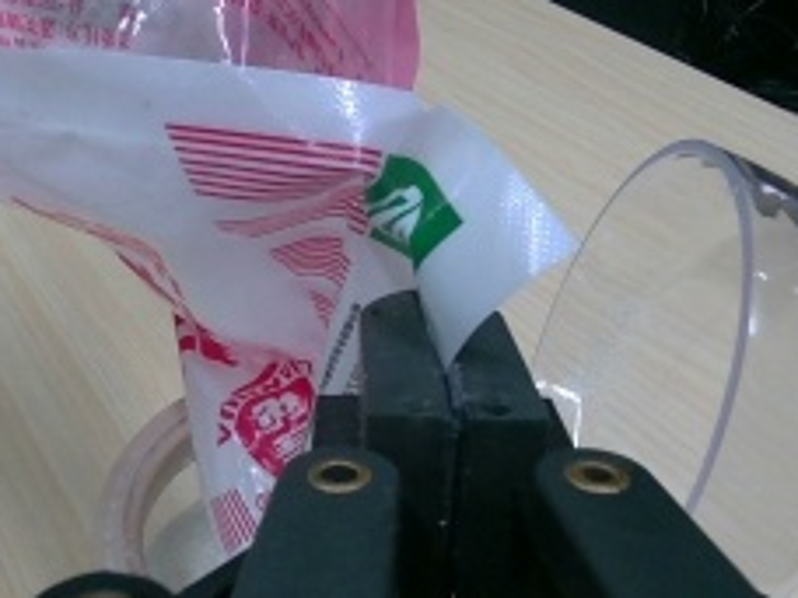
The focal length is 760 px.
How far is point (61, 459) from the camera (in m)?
0.275
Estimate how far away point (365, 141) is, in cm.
9.1
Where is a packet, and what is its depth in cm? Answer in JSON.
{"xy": [292, 194], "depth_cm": 10.6}
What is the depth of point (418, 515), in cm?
8.1
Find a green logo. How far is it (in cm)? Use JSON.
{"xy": [414, 218], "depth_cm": 9.5}
